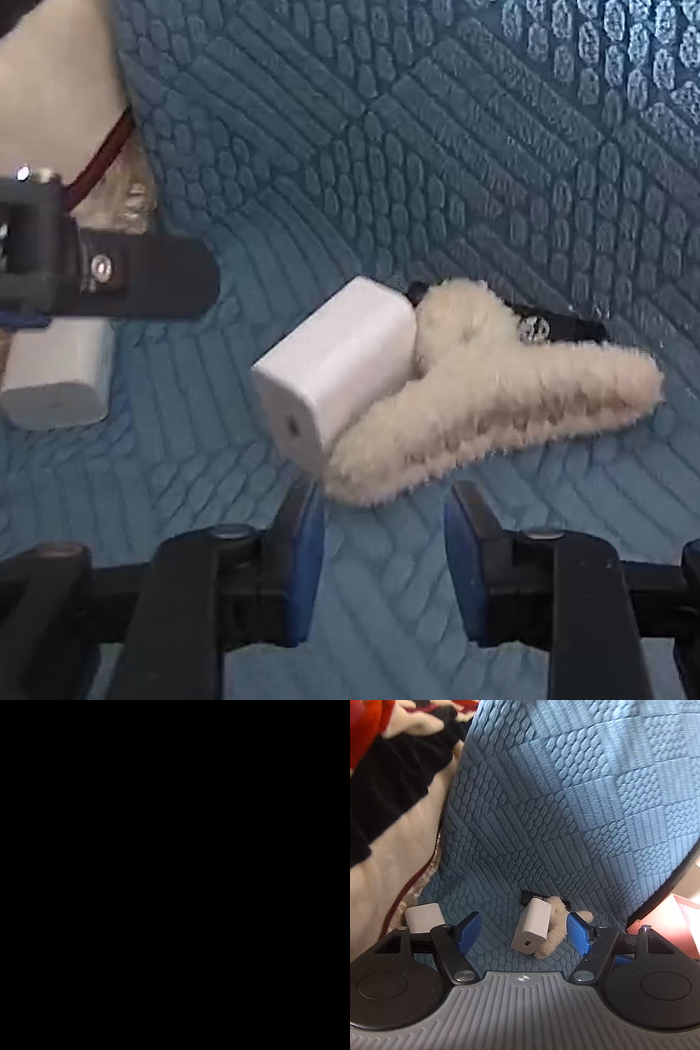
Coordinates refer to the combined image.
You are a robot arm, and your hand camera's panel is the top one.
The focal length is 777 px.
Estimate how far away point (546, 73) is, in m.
0.246
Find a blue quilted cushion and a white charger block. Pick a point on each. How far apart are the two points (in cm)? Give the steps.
Blue quilted cushion: at (579, 32), depth ≈ 23.2 cm
White charger block: at (337, 365), depth ≈ 24.7 cm
Offset in the image plane ≈ 13.2 cm
Depth offset = 24.7 - 23.2 = 1.5 cm
Straight-line distance = sqrt(offset in the image plane^2 + depth offset^2) = sqrt(13.2^2 + 1.5^2) = 13.3 cm
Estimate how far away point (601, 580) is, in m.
0.081
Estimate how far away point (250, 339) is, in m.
0.325
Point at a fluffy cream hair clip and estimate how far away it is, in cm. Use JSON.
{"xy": [505, 399], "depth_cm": 25.0}
